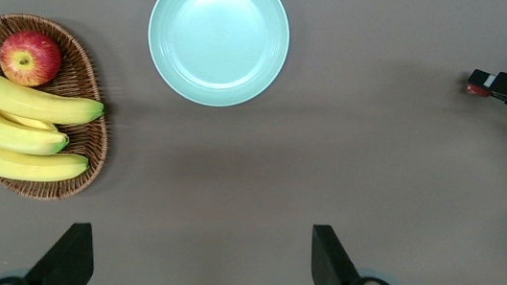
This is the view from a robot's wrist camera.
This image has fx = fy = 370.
Q: For the slowest grab of the apple, should the gripper parked at the left or right edge of the picture be used?
A: right
Q: If this image were projected onto a see-through screen, is the apple on the left or right for viewers behind the screen?
A: right
